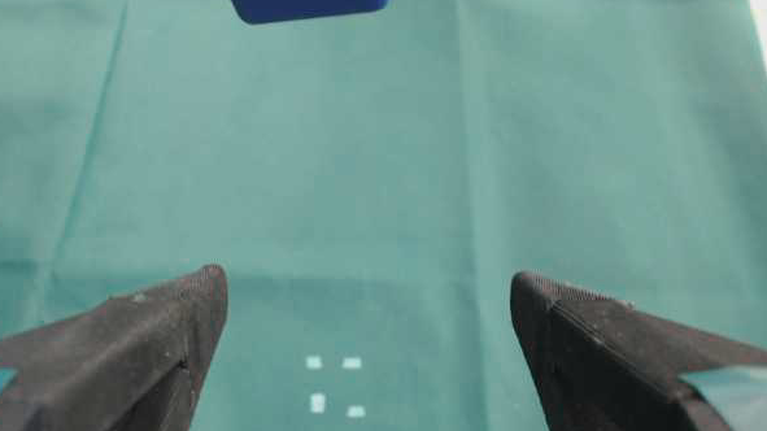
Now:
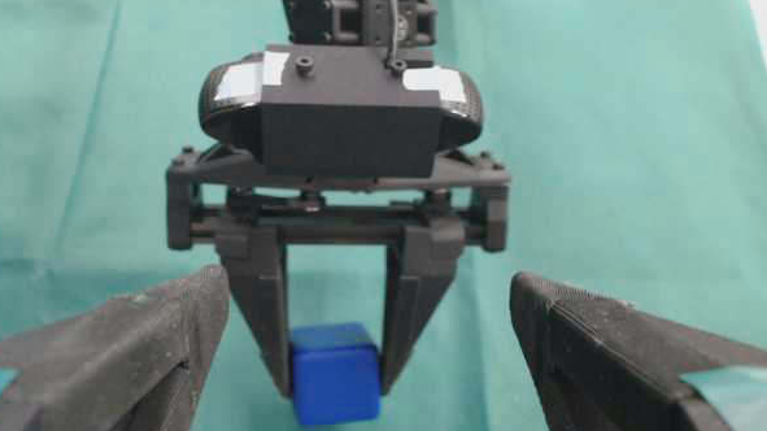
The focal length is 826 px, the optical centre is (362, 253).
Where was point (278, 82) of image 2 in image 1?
moved
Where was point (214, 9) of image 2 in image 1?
[220, 14]
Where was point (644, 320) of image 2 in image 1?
on the gripper
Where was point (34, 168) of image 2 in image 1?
[38, 168]
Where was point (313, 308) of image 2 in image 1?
[315, 312]
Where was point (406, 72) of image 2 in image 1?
moved
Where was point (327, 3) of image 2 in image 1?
moved
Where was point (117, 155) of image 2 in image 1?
[121, 157]
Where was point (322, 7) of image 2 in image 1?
moved
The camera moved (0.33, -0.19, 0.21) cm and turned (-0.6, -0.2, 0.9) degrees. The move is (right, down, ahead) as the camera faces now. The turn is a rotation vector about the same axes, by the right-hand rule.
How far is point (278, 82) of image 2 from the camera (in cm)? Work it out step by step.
Same point in image 1: it moved, so can't triangulate
Depth by eye ≈ 25.0 cm
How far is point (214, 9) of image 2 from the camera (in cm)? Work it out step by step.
Same point in image 1: (220, 14)
Lens distortion: small
Corrected for the turn = (220, 14) rotated by (0.6, 0.2, -0.9) degrees = (219, 7)
Shift in x = 219 − 214 = 5 px, too small to triangulate
Depth by eye ≈ 59.4 cm
